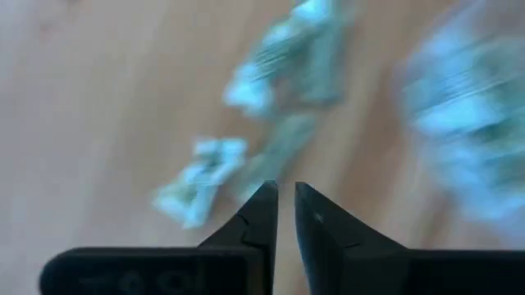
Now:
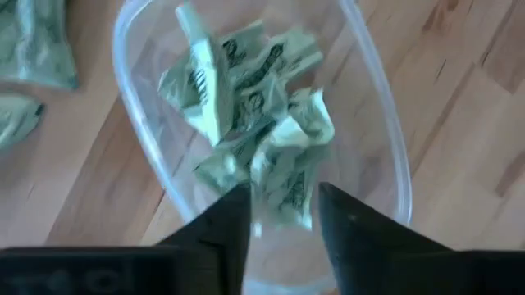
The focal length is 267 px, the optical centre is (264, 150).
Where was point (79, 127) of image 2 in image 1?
[342, 133]
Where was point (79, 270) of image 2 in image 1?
on the gripper
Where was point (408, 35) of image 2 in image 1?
out of view
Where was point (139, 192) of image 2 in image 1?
[385, 184]
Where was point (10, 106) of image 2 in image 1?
[303, 119]
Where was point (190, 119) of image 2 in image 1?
[432, 116]
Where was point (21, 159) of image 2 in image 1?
[303, 163]
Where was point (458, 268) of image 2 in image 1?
on the gripper
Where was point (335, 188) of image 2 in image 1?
on the gripper
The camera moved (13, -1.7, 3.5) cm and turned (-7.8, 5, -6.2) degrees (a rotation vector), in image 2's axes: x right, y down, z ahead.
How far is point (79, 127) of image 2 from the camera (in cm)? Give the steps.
Match in image 1: (342, 133)
Lens distortion: small
With the camera's turn undone = (342, 133) rotated by (7.8, -5, 6.2) degrees = (322, 104)
Parallax in x = 322 - 79 = 243 px
Pixels from centre = 322 - 264 = 58 px
Depth = (focal length * move right - pixels from centre * move ahead) / parallax = (267 * 13 - 58 * 3.5) / 243 = (3471 - 203) / 243 = 3268 / 243 = 13.4 cm
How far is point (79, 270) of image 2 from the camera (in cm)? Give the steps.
Match in image 1: it moves with the camera, so can't triangulate
Estimated depth: about 3.6 cm
